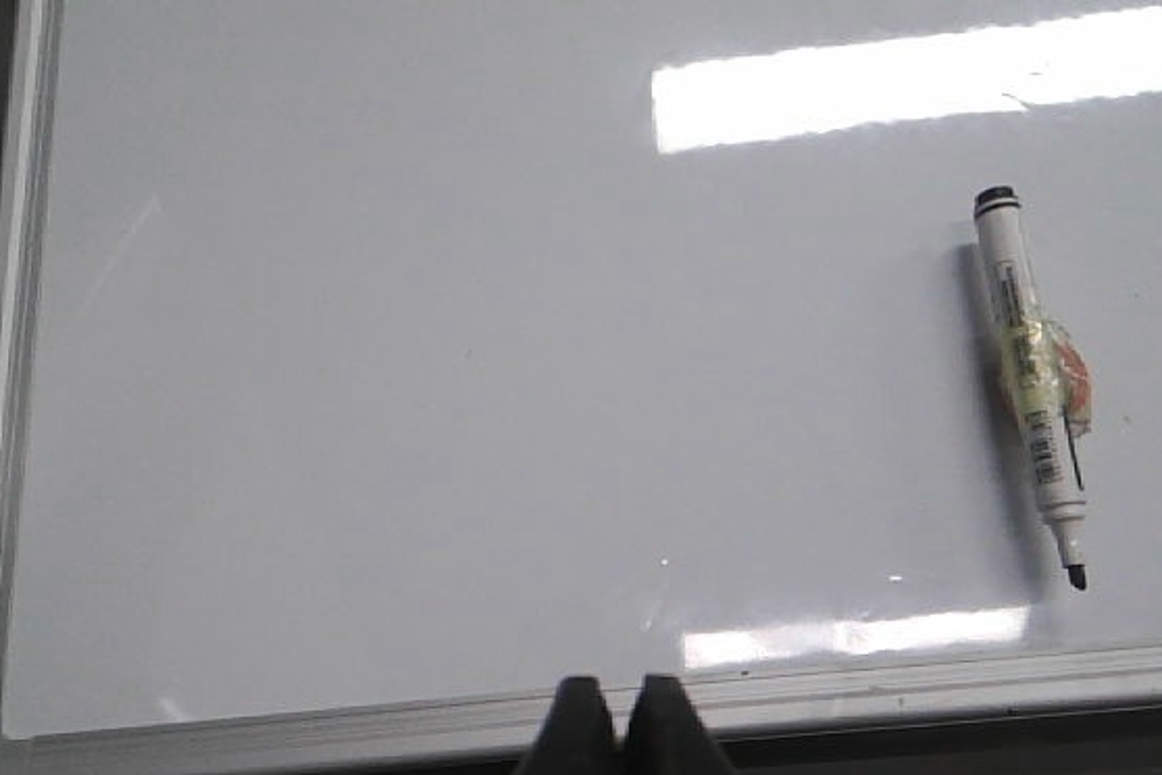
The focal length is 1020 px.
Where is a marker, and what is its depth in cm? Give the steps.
Location: (1031, 373)
Edge pixels: (985, 189), (1086, 583)
Size in pixels = sqrt((1086 - 985)^2 + (583 - 189)^2) = 407 px
Real size ≈ 13.7 cm
Depth = focal length * real size / size in pixels = 1020 * 13.7 / 407 = 34.3 cm
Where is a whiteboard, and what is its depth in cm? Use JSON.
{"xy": [425, 386], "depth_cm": 36.6}
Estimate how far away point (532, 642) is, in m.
0.34
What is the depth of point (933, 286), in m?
0.37
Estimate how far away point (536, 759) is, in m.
0.09
